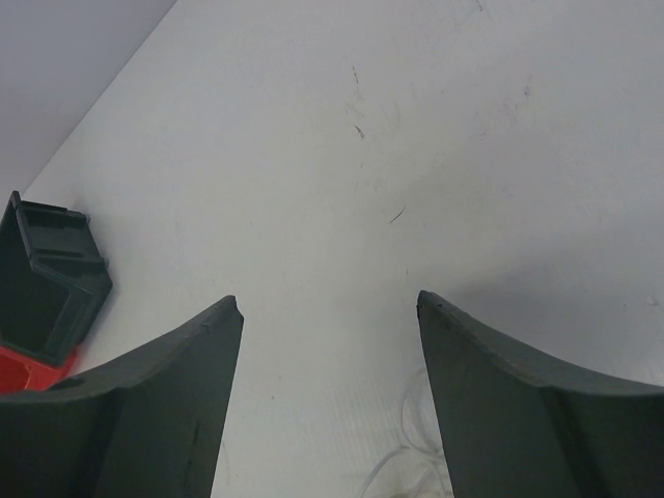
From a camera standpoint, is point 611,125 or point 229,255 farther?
point 229,255

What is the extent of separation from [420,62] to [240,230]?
19.0 centimetres

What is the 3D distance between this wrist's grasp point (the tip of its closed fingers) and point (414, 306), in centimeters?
10.0

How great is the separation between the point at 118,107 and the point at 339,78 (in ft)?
1.238

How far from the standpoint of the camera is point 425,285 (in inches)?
9.18

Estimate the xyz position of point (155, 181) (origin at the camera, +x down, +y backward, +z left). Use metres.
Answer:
(-0.081, -0.445, 0.197)

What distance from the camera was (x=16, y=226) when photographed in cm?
50.5

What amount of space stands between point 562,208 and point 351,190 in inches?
5.09

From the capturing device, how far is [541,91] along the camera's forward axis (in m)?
0.207

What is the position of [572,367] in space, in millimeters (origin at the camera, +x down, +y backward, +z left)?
(22, -79, -47)

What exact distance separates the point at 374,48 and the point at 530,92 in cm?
11.7

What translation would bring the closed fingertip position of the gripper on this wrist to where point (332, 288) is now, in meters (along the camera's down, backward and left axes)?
(0.006, -0.125, -0.001)

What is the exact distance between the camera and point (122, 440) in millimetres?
66

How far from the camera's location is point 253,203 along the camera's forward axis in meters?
0.336

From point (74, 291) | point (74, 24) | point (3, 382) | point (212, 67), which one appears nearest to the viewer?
point (212, 67)

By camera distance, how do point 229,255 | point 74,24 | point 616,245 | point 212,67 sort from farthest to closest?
point 74,24 > point 212,67 > point 229,255 > point 616,245

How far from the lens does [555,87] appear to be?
20.3 centimetres

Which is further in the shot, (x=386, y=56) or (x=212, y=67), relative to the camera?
(x=212, y=67)

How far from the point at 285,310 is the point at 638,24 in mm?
256

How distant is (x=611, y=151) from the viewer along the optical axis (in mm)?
185

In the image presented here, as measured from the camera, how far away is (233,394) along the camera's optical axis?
0.323 m

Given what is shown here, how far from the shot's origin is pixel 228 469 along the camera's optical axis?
315 millimetres

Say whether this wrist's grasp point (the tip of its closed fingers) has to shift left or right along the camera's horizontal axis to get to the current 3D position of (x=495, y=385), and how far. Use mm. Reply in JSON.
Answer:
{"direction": "right", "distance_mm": 34}

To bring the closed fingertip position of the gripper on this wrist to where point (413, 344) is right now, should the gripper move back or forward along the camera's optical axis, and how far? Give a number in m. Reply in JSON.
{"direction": "forward", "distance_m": 0.084}

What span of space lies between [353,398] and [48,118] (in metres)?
0.635

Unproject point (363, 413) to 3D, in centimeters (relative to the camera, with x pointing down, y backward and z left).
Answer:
(9.8, -24.8, -1.9)

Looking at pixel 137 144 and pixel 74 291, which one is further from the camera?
pixel 137 144
